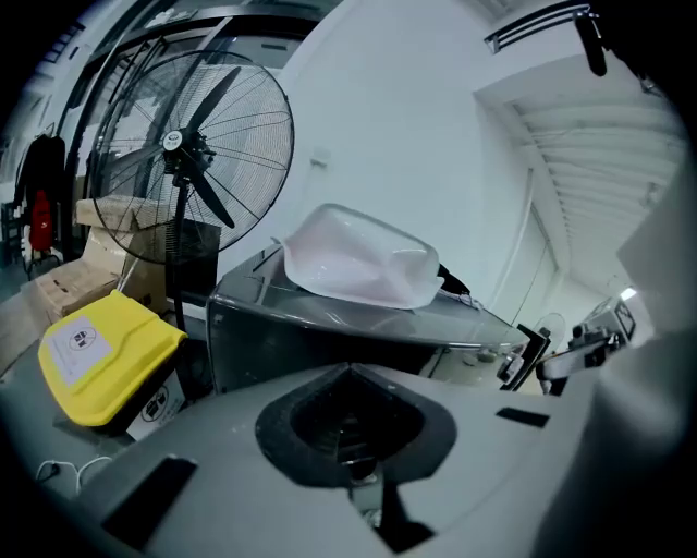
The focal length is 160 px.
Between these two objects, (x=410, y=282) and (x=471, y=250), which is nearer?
(x=410, y=282)

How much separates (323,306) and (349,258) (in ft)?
0.155

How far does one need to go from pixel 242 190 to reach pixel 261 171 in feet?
0.315

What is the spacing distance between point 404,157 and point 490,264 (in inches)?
45.52

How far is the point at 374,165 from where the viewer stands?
29.14 inches

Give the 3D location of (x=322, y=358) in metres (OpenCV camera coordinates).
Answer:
(-0.020, 0.059, 0.118)

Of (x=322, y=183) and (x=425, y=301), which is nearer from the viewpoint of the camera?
(x=425, y=301)

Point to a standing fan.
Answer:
(192, 164)

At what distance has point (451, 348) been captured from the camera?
14.5 centimetres

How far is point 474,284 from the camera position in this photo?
1191mm

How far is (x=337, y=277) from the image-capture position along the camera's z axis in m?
0.146

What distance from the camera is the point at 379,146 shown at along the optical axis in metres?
0.710

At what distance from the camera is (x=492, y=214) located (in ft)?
3.309

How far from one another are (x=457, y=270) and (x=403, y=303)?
1185 millimetres

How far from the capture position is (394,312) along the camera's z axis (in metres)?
0.166

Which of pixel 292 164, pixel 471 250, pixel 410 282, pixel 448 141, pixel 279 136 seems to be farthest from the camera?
pixel 471 250

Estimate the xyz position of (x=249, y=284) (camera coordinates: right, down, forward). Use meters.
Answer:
(-0.086, 0.004, 0.130)

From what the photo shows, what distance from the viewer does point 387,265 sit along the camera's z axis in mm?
149
